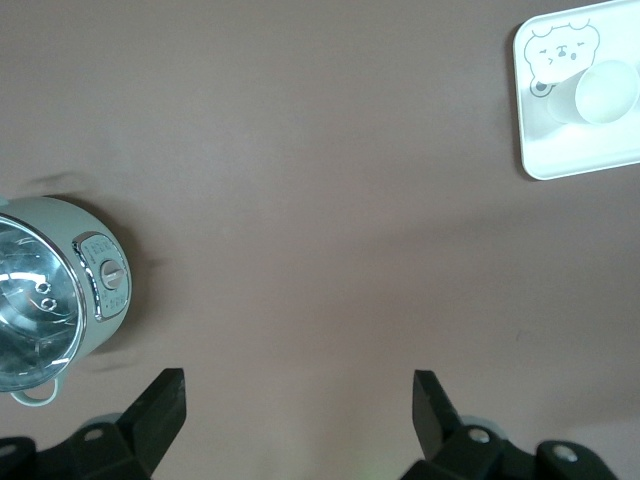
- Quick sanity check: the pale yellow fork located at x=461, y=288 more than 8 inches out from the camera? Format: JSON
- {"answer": null}
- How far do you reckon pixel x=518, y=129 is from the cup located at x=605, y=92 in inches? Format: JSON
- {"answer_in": 4.4}
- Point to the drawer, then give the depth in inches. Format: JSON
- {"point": null, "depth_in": null}
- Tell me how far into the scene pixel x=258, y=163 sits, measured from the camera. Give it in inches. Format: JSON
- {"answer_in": 22.5}
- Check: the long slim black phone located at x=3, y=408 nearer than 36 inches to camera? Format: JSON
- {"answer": null}
